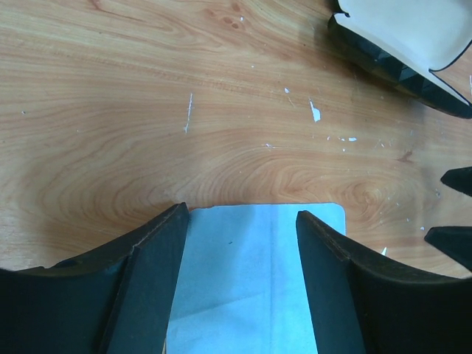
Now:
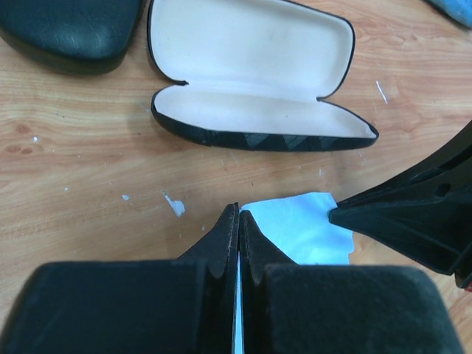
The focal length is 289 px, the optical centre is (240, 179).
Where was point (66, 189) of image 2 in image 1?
[252, 66]
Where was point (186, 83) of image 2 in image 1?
[349, 16]
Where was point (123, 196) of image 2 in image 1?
[285, 89]
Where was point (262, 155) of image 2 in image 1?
[377, 100]
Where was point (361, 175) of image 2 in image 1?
[437, 149]
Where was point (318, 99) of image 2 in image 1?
[429, 70]
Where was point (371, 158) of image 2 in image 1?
[448, 138]
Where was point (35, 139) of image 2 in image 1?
[241, 18]
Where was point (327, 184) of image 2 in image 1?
[413, 145]
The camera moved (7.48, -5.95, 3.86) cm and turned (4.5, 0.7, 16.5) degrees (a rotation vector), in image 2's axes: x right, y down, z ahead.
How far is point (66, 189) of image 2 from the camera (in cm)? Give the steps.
Match in image 1: (252, 66)
Lens distortion: small
Corrected for the turn = (252, 66) rotated by (-4.5, -0.7, -16.5) degrees = (220, 93)
Shift in x = 220 - 66 = 154 px
Pixels from centre = 220 - 240 = -20 px
Depth = (focal length · move right - pixels from centre · move ahead) / shift = (289 · 7.48 - (-20) · 3.86) / 154 = (2161.72 - (-77.2)) / 154 = 2238.92 / 154 = 14.5 cm
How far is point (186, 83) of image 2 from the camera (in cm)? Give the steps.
Match in image 1: (349, 16)
Lens distortion: small
Corrected for the turn = (349, 16) rotated by (-4.5, -0.7, -16.5) degrees = (295, 23)
Shift in x = 295 - 186 = 109 px
Pixels from centre = 295 - 240 = 55 px
Depth = (focal length · move right - pixels from centre · move ahead) / shift = (289 · 7.48 - 55 · 3.86) / 109 = (2161.72 - 212.3) / 109 = 1949.42 / 109 = 17.9 cm
